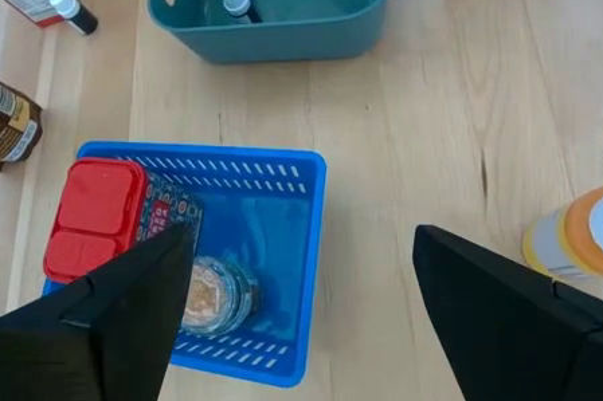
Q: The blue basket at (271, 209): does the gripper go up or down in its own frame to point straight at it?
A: Down.
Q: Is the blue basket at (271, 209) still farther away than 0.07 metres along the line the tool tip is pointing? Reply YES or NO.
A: YES.
